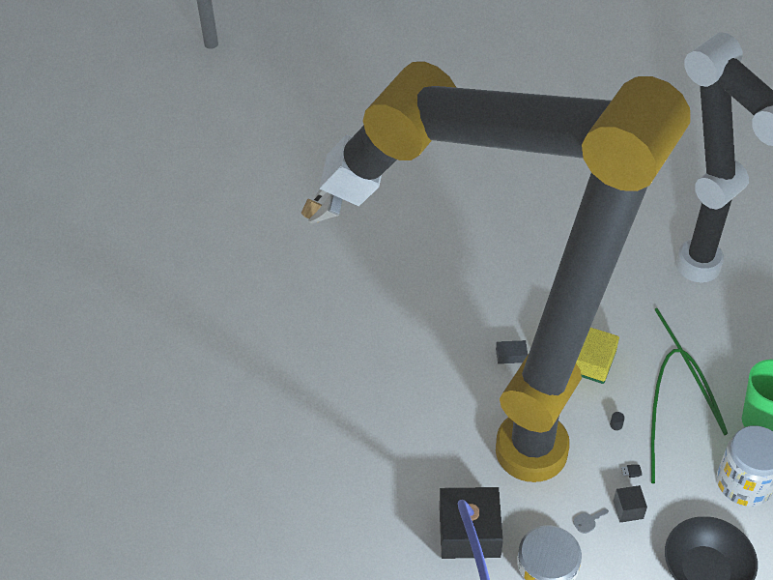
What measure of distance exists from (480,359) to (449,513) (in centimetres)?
30.9

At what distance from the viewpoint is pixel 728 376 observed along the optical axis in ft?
5.992

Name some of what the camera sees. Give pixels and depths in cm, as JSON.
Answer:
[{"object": "plug", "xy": [632, 471], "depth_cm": 171.6}, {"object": "can", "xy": [549, 554], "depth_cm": 160.5}]

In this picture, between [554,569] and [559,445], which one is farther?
[559,445]

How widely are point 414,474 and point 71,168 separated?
877 millimetres

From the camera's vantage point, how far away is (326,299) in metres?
1.936

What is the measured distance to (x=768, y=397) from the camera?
1770 mm

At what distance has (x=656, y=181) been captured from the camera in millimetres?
2092

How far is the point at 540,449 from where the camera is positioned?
168.4 centimetres

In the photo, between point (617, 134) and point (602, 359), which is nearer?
point (617, 134)

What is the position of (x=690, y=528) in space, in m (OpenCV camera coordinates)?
(0.419, 0.328, 1.640)

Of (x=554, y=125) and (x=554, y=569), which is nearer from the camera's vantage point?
(x=554, y=125)

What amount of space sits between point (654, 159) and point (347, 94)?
1165 mm

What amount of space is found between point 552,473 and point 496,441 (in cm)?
9.4

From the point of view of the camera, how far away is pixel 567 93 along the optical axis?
2.241 m

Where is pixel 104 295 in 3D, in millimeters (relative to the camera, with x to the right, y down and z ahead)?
(-461, 9, 1949)

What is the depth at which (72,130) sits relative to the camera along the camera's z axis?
2198 millimetres

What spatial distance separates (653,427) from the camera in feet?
5.786
